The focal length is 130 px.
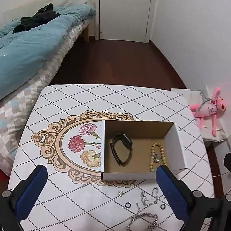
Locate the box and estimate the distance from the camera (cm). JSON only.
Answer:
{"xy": [142, 149], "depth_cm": 32.6}

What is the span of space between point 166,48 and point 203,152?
1.606m

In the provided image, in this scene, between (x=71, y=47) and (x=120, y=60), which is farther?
(x=120, y=60)

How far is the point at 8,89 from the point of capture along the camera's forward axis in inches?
13.46

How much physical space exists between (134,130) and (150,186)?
0.143m

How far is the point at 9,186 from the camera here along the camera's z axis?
0.213m

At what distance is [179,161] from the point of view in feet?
0.854

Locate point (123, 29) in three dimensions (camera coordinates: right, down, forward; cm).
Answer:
(16.8, -143.8, 186.5)

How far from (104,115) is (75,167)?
17.0 centimetres

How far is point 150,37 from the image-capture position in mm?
1966

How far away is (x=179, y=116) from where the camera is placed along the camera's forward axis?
1.366ft

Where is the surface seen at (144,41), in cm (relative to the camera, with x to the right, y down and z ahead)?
(54.7, -131.4, 205.1)

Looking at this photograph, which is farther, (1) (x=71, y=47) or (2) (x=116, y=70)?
(2) (x=116, y=70)

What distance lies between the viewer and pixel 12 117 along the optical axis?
33.4cm

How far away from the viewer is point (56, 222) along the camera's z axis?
7.44 inches

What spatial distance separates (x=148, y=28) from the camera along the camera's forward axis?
1834 mm

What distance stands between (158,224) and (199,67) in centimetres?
117.0

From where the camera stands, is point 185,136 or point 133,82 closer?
point 185,136
